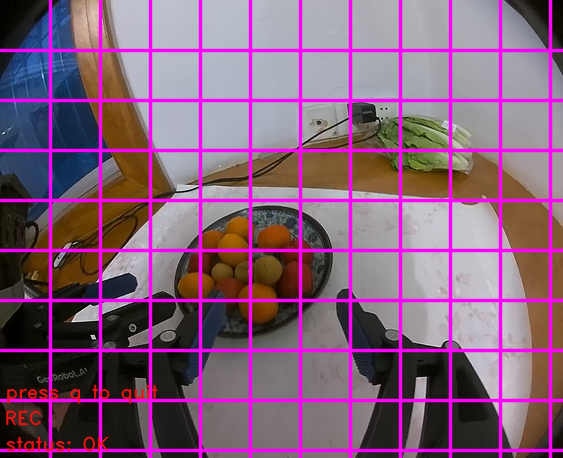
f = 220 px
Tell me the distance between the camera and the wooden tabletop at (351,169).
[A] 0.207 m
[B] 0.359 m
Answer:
[B] 0.359 m
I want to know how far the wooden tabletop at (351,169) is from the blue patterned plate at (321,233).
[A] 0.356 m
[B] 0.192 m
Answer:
[B] 0.192 m
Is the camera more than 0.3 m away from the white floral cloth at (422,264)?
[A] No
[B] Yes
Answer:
[A] No
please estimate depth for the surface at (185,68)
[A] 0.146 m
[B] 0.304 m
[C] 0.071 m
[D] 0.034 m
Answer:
[B] 0.304 m
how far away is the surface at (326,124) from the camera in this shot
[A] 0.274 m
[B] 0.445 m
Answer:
[B] 0.445 m
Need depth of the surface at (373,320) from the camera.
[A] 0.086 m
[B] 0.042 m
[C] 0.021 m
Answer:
[A] 0.086 m
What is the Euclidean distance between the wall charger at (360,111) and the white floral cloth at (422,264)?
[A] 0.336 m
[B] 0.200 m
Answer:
[A] 0.336 m
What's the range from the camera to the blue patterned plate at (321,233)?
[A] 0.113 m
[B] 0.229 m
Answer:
[B] 0.229 m
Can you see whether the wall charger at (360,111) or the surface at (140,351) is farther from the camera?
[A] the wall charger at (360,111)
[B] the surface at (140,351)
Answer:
[A] the wall charger at (360,111)
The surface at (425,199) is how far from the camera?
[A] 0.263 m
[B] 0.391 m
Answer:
[A] 0.263 m
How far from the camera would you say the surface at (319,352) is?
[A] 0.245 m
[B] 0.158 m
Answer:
[B] 0.158 m
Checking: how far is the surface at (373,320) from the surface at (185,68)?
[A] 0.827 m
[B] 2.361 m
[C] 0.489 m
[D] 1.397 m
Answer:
[C] 0.489 m
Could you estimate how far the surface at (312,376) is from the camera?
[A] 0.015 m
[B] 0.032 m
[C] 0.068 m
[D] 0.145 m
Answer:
[D] 0.145 m
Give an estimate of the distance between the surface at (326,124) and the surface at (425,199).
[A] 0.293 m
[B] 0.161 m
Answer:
[A] 0.293 m
